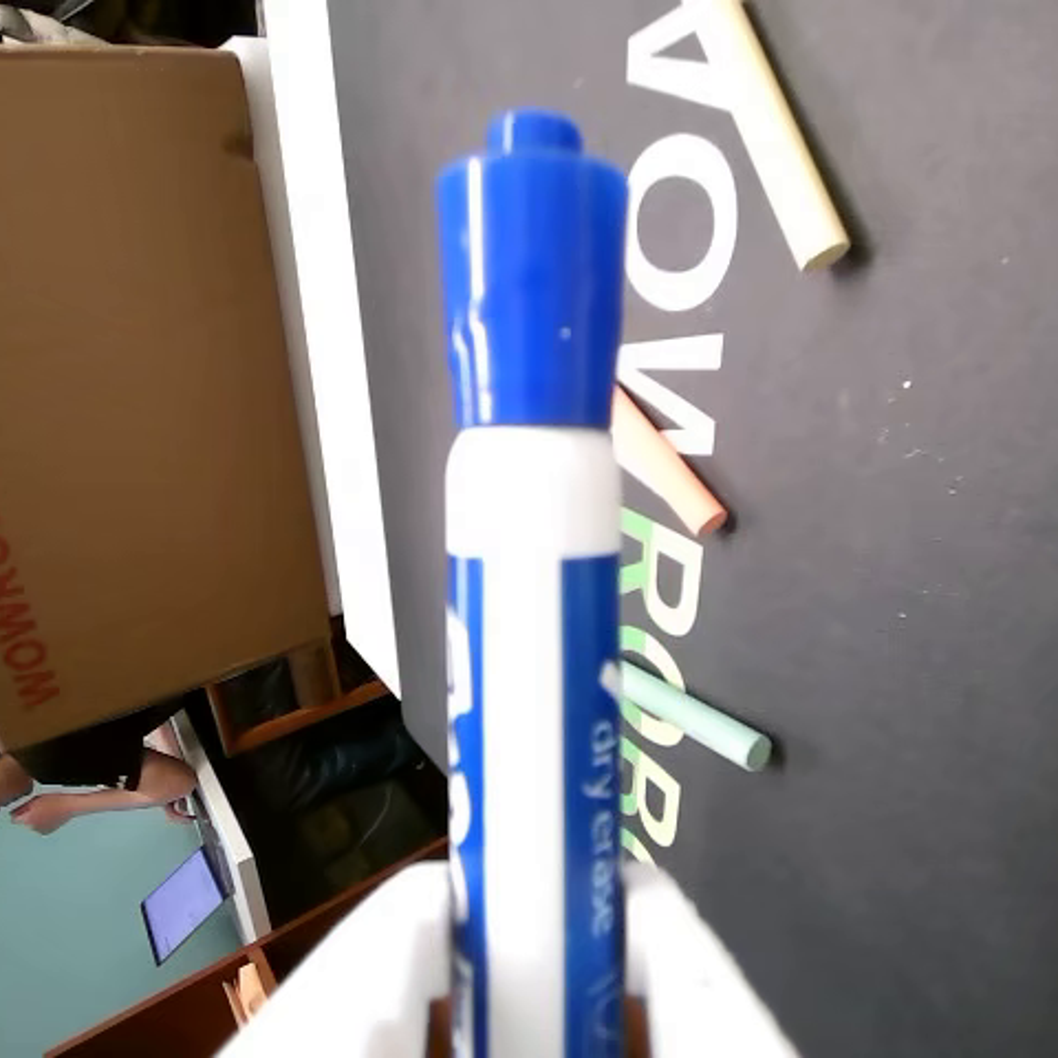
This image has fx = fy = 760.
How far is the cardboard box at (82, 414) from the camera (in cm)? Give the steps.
True span ≈ 40.3 cm
Endpoints: (22, 46), (131, 710)
Span in the image = √((131 − 22)² + (710 − 46)²) = 673 px
Depth = focal length × true span / span in the image = 760 × 40.3 / 673 = 45.5 cm
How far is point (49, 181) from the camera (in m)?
0.41
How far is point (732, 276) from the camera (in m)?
0.17
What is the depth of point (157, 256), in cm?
45.5
